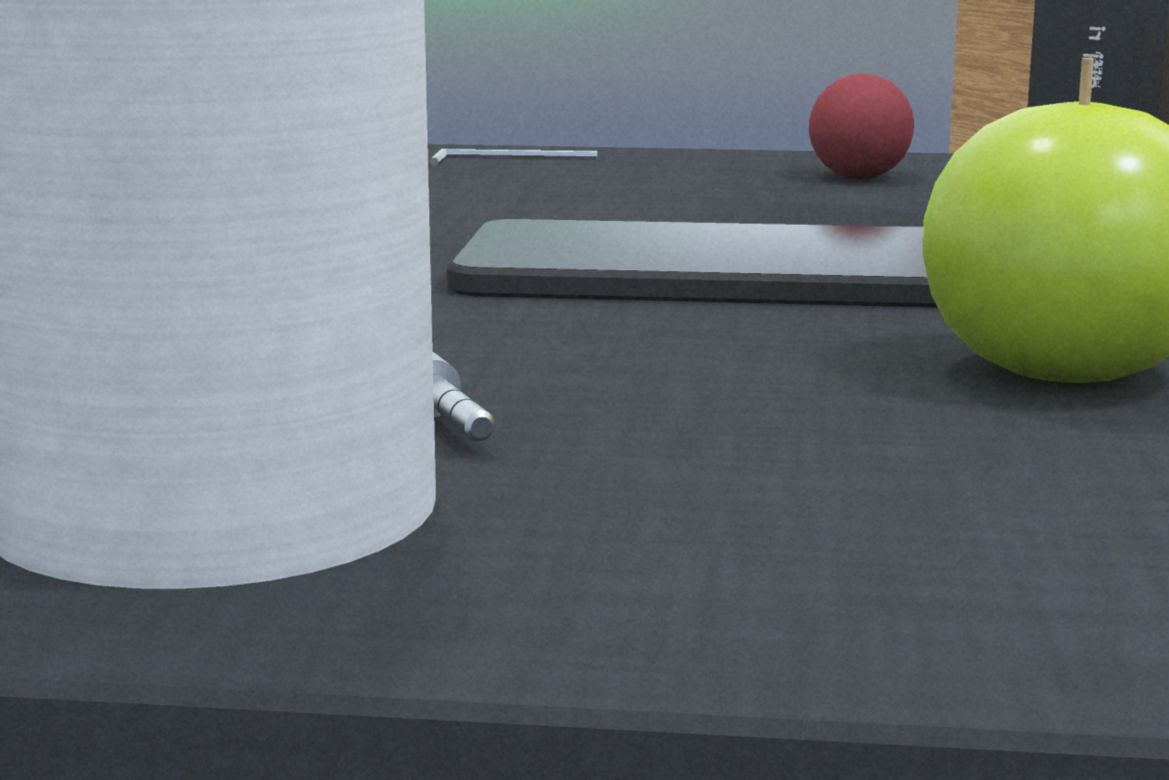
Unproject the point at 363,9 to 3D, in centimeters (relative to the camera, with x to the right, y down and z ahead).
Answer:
(-3.5, -6.0, 27.9)

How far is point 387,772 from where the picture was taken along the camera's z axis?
250 mm

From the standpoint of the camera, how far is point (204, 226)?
0.272 meters

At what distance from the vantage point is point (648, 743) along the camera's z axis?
0.244 meters

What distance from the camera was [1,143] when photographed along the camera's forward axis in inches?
10.77

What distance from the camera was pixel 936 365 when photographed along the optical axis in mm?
419

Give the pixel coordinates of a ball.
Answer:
(861, 126)

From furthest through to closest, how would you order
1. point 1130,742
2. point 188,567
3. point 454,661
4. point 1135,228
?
point 1135,228
point 188,567
point 454,661
point 1130,742

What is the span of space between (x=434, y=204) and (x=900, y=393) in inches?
10.64

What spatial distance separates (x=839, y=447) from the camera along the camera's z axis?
0.359 metres

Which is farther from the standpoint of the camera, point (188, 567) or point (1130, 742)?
point (188, 567)

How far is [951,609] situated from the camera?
279 millimetres

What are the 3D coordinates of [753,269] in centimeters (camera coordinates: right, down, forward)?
(4.6, -3.3, 48.3)

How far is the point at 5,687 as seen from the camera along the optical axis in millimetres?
254

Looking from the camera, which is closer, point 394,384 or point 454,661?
point 454,661

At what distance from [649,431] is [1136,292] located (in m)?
0.107

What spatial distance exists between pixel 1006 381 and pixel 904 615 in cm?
14.3

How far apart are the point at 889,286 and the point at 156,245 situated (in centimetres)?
25.1
